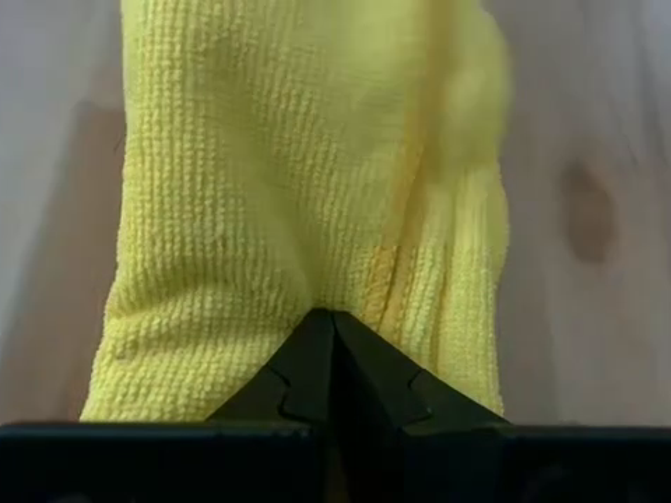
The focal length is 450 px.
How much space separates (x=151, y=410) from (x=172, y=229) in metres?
0.039

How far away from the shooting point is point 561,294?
12.0 cm

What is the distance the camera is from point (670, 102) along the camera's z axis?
14.6 centimetres

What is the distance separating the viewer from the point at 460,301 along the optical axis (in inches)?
4.50

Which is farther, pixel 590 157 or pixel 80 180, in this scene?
pixel 590 157

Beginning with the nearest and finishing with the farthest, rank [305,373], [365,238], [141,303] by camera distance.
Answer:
[305,373] < [141,303] < [365,238]

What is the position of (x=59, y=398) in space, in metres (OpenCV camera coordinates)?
(-0.058, 0.031, 0.089)

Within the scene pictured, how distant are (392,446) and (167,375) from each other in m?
0.054

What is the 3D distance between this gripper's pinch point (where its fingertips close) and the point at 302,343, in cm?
2.5

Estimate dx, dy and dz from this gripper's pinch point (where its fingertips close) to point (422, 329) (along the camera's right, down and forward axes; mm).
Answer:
(20, -2, 1)

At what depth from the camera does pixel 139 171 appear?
0.098 m

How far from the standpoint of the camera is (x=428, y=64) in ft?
0.416

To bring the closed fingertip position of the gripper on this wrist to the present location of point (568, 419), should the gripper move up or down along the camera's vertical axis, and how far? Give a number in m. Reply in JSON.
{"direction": "down", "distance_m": 0.020}

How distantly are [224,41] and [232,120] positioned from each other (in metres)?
0.019

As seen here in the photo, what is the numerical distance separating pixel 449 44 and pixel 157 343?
4.43 inches

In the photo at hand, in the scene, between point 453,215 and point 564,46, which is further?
point 564,46

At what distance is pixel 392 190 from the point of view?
11.9cm

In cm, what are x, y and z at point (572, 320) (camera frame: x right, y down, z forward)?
(5.9, 1.7, 11.9)

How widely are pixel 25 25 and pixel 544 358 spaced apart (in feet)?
0.509

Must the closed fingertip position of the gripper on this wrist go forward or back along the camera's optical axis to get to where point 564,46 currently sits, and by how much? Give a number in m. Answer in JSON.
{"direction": "forward", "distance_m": 0.034}

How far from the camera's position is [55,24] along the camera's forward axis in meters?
0.111

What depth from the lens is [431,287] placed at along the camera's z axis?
114mm

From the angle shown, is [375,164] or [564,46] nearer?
[375,164]

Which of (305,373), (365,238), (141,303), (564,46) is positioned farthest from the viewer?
(564,46)

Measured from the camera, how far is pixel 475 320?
11.2 cm

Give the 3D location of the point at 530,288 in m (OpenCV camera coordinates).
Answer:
(0.049, 0.009, 0.119)
